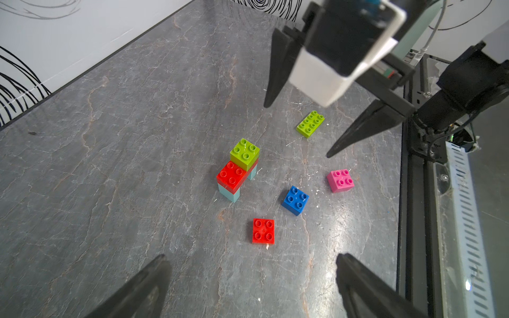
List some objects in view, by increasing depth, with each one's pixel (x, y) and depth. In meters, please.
- green toy block: [245, 154], 0.247 m
- red toy block: [231, 177], 0.248 m
- red toy block: [263, 229], 0.260 m
- blue toy block: [233, 197], 0.275 m
- blue toy block: [295, 201], 0.285 m
- pink toy block: [339, 181], 0.302 m
- green toy block: [307, 126], 0.373 m

